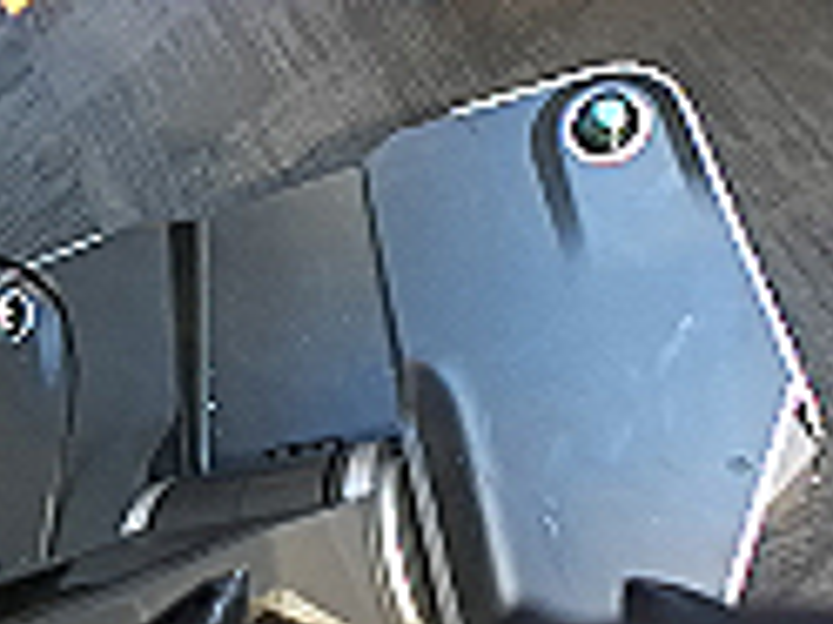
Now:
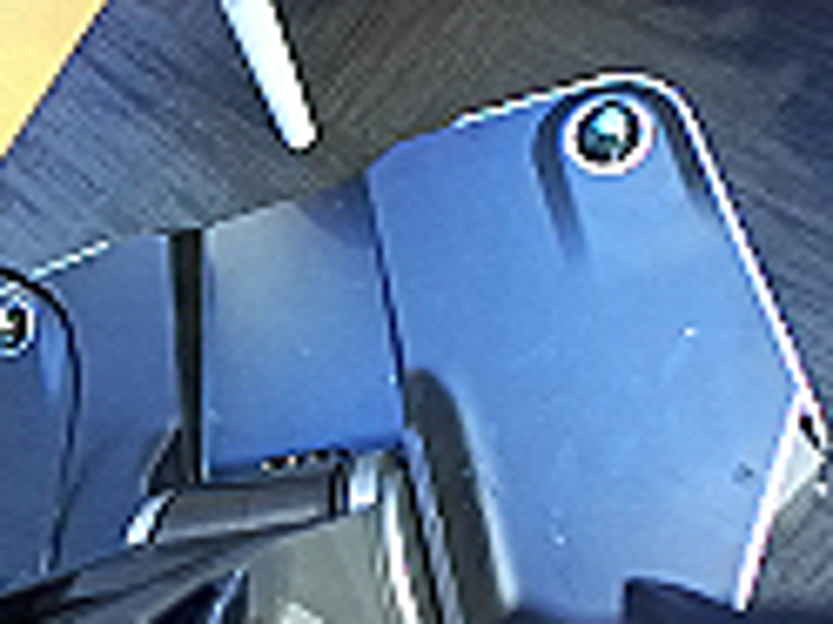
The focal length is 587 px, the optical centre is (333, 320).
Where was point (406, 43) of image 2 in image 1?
out of view
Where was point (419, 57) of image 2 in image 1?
out of view
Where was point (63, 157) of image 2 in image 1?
out of view
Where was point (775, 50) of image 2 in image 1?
out of view
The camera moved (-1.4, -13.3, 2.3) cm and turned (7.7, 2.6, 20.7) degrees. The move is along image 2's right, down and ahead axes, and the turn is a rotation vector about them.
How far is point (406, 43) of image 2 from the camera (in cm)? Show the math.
Same point in image 1: out of view, so can't triangulate
Estimated depth ≈ 83.0 cm
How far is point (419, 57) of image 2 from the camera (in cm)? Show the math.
Same point in image 1: out of view, so can't triangulate
Estimated depth ≈ 81.8 cm
